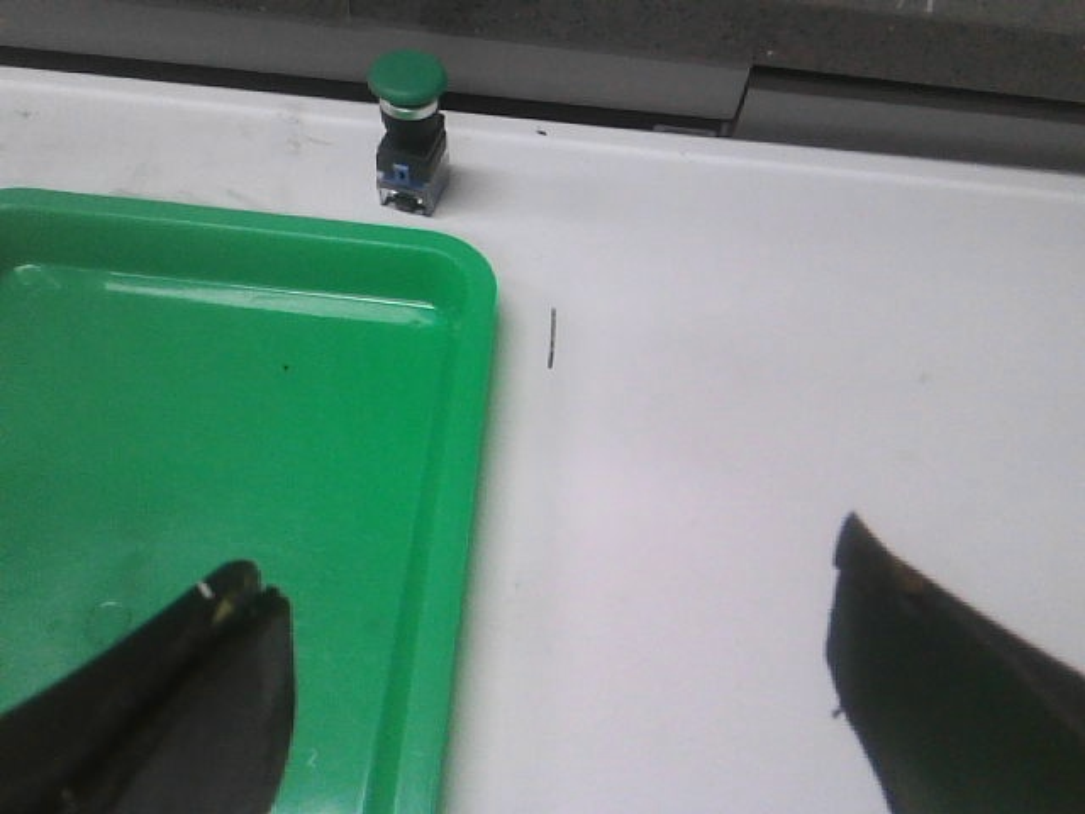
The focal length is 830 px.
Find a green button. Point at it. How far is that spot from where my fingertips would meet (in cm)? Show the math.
Where the fingertips would meet: pixel (558, 616), depth ≈ 11.7 cm
Green button: pixel (409, 129), depth ≈ 41.7 cm
Ahead = object depth - fingertip depth = 41.7 - 11.7 = 30.0 cm
Right of the fingertips ≈ -6.7 cm
Down from the fingertips ≈ -16.0 cm
Straight-line distance = √(ahead² + right² + down²) = √(30.0² + (-6.7)² + (-16.0)²) = 34.7 cm
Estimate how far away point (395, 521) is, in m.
0.348
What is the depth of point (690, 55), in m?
0.464
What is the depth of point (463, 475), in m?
0.334
